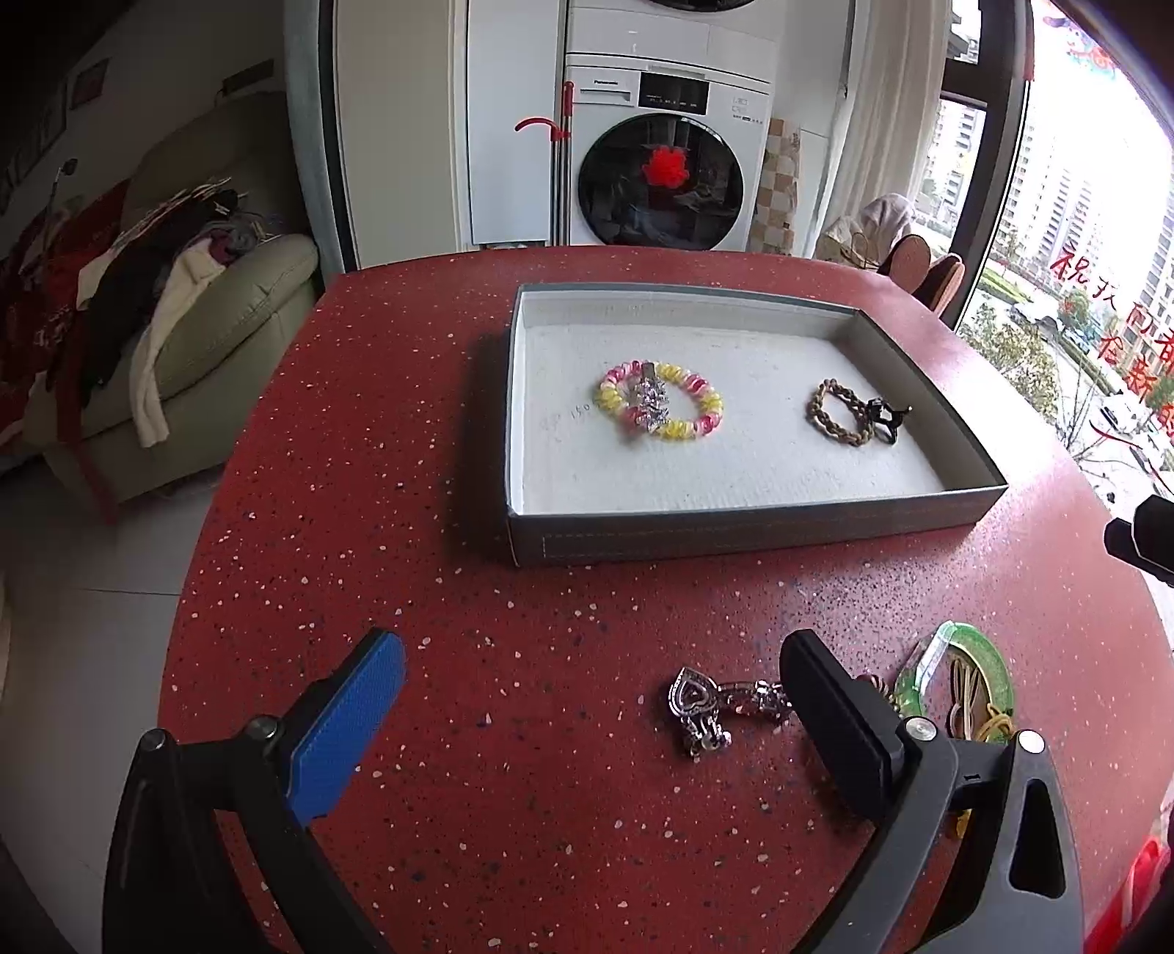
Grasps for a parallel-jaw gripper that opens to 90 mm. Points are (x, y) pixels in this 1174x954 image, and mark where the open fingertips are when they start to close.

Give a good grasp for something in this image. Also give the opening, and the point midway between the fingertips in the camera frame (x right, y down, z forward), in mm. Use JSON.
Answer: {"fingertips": [[584, 387], [736, 415]], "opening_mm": 90, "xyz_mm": [39, -58, 254]}

